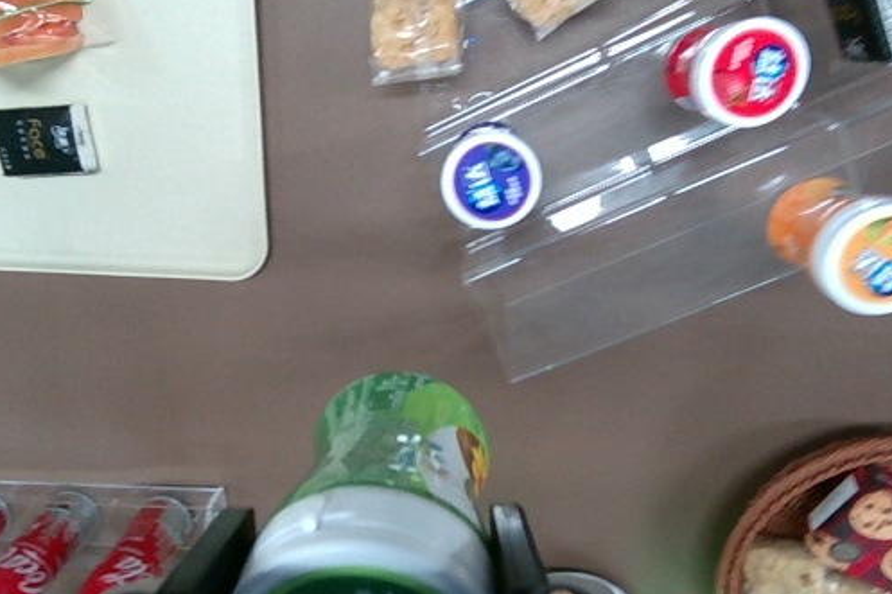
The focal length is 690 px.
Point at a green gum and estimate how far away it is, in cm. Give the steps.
Position in the image: (384, 555)
Opposite edges: (253, 548), (487, 548)
Apparent span = 487 - 253 = 234 px
Actual span ≈ 4.4 cm
Depth = focal length * actual span / apparent span = 690 * 4.4 / 234 = 13.0 cm
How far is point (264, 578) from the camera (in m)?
0.121
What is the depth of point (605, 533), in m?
0.652
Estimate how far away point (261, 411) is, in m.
0.649
